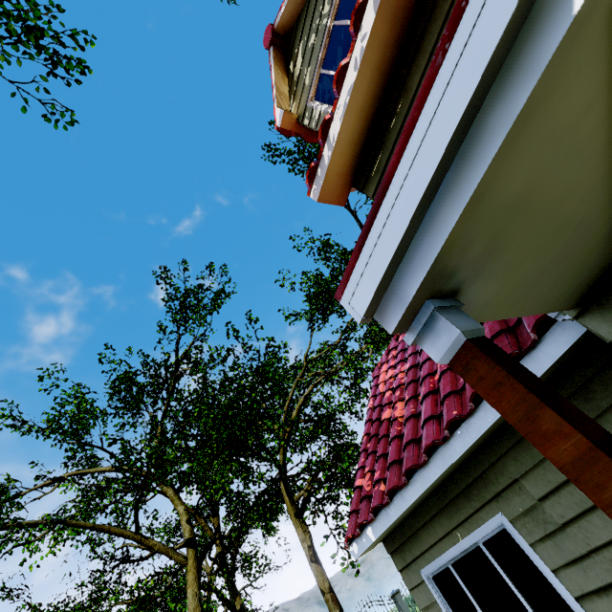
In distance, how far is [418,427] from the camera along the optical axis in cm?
450

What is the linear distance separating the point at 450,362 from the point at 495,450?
3398 mm

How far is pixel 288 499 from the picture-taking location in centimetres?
1430

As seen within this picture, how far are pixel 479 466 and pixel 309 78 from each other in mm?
6174

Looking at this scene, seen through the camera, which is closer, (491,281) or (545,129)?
(545,129)

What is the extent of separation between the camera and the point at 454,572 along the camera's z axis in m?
4.21

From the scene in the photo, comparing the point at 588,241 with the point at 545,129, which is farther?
the point at 588,241

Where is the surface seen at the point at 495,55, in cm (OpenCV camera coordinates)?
(51, -67, 82)

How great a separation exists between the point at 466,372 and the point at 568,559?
3.72 meters

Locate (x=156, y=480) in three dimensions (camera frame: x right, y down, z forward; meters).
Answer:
(-5.99, 6.98, 12.24)

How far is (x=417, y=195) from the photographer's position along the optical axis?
1020mm

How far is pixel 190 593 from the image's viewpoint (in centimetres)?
1170

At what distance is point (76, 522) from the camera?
1191cm

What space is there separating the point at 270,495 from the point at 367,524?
48.7ft

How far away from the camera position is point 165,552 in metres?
12.6

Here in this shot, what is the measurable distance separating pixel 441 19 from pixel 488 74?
10.6 ft

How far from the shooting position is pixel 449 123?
91 cm

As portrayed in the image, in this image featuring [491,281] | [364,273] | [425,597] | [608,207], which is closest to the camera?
[364,273]

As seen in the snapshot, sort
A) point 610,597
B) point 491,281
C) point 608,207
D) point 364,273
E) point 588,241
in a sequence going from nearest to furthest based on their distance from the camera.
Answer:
point 364,273
point 491,281
point 608,207
point 588,241
point 610,597

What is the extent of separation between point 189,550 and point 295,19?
17612 millimetres

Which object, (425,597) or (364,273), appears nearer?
(364,273)

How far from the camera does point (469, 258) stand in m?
1.15

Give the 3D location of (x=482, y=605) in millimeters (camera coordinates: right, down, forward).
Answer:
(2268, 3854, 3934)
